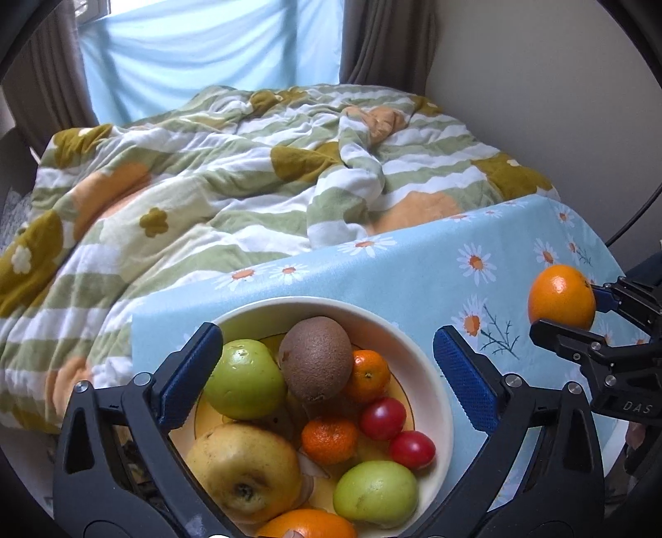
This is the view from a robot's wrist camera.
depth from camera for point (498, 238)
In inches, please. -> It's 10.8in away.
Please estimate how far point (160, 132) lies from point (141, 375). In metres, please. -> Just about 0.711m.
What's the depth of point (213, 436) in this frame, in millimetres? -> About 103mm.
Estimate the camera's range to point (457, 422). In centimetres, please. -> It's 15.6cm away.
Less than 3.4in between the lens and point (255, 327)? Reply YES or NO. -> NO
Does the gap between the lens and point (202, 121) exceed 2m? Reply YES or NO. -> NO
